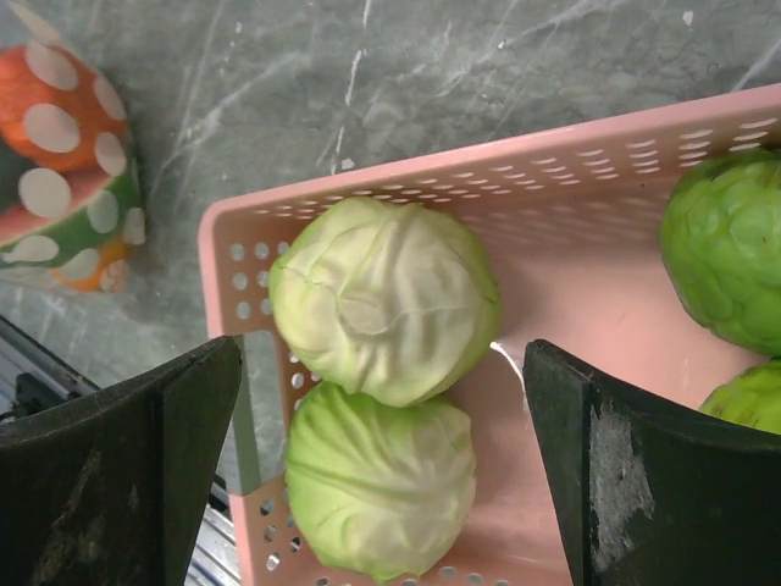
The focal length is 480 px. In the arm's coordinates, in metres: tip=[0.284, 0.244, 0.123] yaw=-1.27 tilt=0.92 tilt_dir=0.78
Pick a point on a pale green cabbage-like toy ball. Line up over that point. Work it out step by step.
Pale green cabbage-like toy ball: at (383, 293)
Where the gripper would land: (424, 332)
Offset right in the picture ~ -0.011 m
Offset up in the picture ~ 0.014 m
Picture right, in the arm's axes = (cos(yaw), sin(yaw)) = (cos(-1.27), sin(-1.27)) = (0.296, -0.955)
Picture up, in the arm's axes = (-sin(yaw), cos(yaw)) = (0.955, 0.296)
Move = offset right * picture right + offset up * picture up = -0.011 * (0.296, -0.955) + 0.014 * (0.955, 0.296) = (0.010, 0.015) m
Goal = tip + move = (0.284, 0.244) + (0.010, 0.015) = (0.294, 0.259) m
Distance to move = sqrt(0.010**2 + 0.015**2) = 0.018 m
Lined up before moving (within 0.02 m)? 0.018 < 0.02, so yes
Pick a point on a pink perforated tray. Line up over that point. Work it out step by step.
Pink perforated tray: at (565, 202)
Where the gripper would land: (424, 332)
Offset right in the picture ~ 0.028 m
Offset up in the picture ~ 0.051 m
Picture right, in the arm's axes = (cos(yaw), sin(yaw)) = (cos(-1.27), sin(-1.27)) = (0.296, -0.955)
Picture up, in the arm's axes = (-sin(yaw), cos(yaw)) = (0.955, 0.296)
Move = offset right * picture right + offset up * picture up = 0.028 * (0.296, -0.955) + 0.051 * (0.955, 0.296) = (0.057, -0.012) m
Goal = tip + move = (0.284, 0.244) + (0.057, -0.012) = (0.341, 0.232) m
Distance to move = sqrt(0.057**2 + (-0.012)**2) = 0.058 m
Lined up before moving (within 0.02 m)? 0.058 >= 0.02, so no
